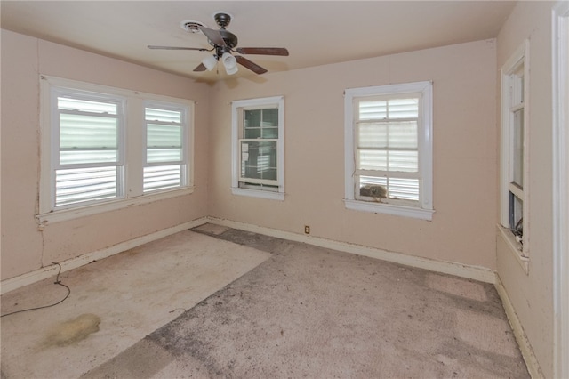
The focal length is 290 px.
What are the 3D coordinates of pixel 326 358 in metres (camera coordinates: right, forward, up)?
(0.29, 1.99, -1.17)

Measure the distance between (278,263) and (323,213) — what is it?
1.02 metres

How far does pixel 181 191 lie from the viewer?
15.8 ft

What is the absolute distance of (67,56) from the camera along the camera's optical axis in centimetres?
324

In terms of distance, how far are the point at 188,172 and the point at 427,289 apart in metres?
3.94

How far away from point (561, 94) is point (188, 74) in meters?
4.37

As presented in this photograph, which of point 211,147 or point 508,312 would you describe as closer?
point 508,312

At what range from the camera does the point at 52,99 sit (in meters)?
3.15

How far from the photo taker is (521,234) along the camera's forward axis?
2340 mm

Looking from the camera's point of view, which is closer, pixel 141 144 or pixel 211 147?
pixel 141 144

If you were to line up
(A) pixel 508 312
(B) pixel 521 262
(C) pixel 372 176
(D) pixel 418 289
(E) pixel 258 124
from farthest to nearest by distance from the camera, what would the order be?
(E) pixel 258 124
(C) pixel 372 176
(D) pixel 418 289
(A) pixel 508 312
(B) pixel 521 262

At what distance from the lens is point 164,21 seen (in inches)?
102

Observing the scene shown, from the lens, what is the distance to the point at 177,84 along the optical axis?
4527 millimetres

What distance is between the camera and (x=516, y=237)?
7.83 feet

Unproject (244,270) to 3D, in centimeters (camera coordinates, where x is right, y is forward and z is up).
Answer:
(-48, 337, -96)

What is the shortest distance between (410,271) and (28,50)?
4.77 m

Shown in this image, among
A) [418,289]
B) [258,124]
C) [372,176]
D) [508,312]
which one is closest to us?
[508,312]

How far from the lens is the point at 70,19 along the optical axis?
8.36ft

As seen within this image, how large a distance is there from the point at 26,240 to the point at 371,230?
396 centimetres

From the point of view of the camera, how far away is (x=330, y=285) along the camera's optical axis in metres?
3.03

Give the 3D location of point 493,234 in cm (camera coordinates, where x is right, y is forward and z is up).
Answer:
(224, 304, -48)

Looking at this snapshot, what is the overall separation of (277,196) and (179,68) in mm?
2351

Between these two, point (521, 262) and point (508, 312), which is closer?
point (521, 262)
